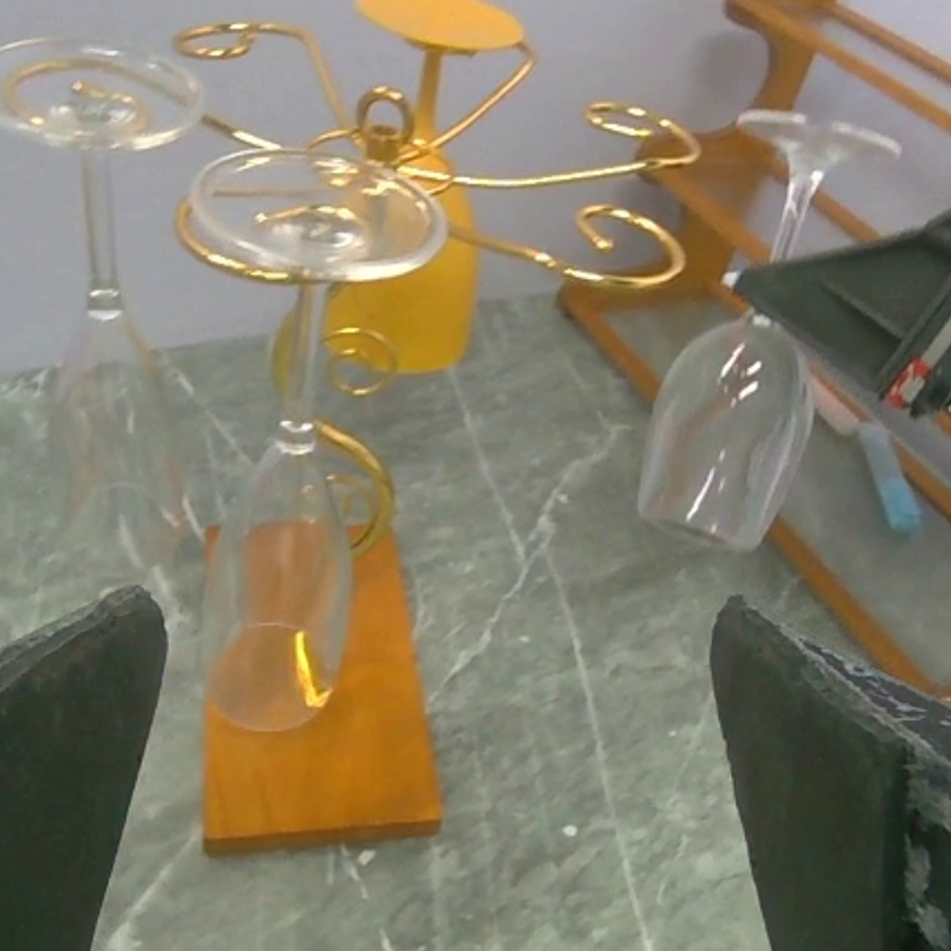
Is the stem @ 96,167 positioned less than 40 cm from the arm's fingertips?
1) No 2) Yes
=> 2
